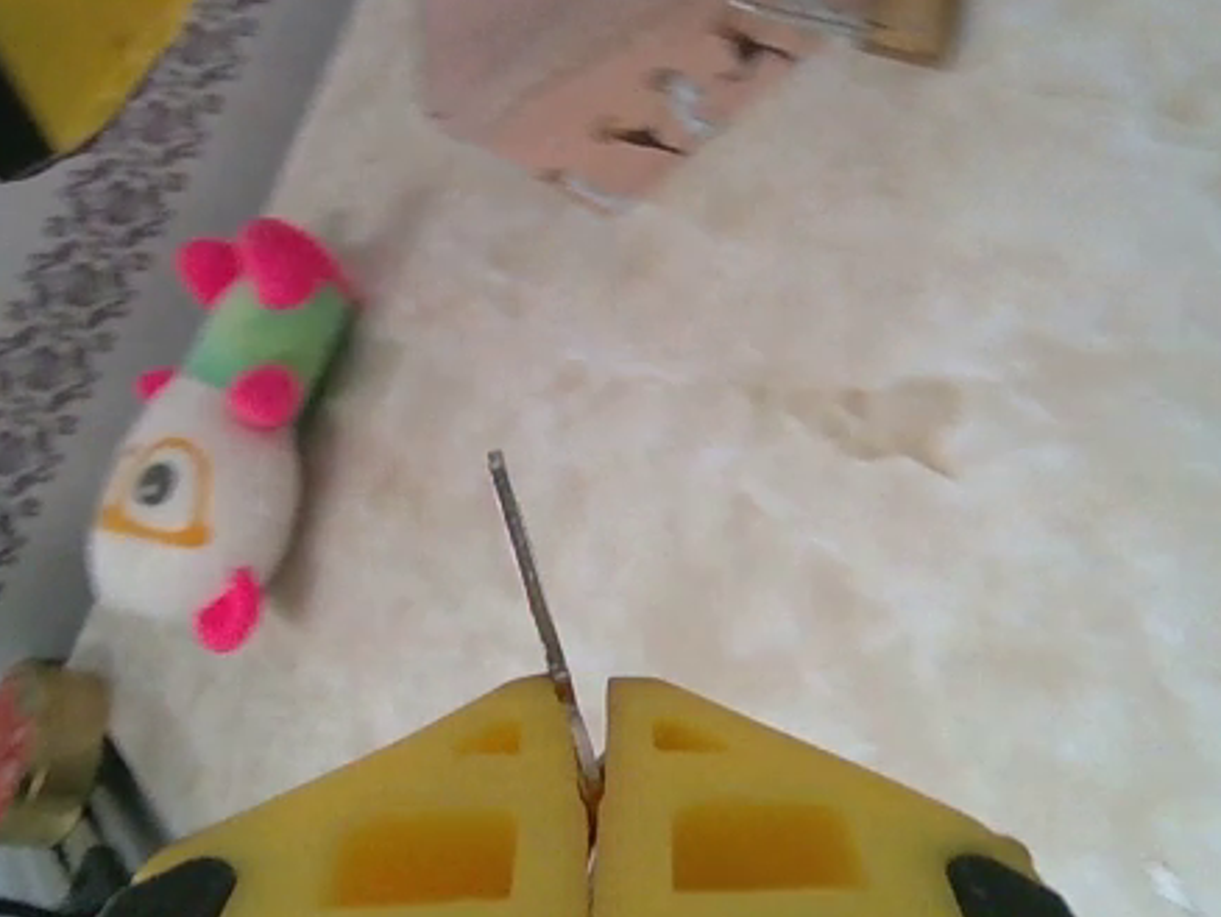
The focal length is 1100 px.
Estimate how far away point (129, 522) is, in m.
0.490
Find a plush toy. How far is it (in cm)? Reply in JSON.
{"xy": [190, 536], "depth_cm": 48.0}
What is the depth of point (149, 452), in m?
0.503
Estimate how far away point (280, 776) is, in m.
0.469
